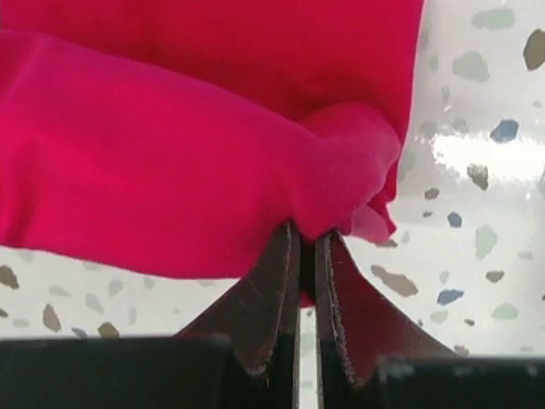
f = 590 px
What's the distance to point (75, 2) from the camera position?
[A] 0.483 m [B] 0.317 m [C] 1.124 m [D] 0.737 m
B
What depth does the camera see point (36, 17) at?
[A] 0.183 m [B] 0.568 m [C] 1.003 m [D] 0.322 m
D
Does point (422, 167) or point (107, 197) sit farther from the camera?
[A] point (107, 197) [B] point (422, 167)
B
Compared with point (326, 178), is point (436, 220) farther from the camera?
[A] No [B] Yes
B
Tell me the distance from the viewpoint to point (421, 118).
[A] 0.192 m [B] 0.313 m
B
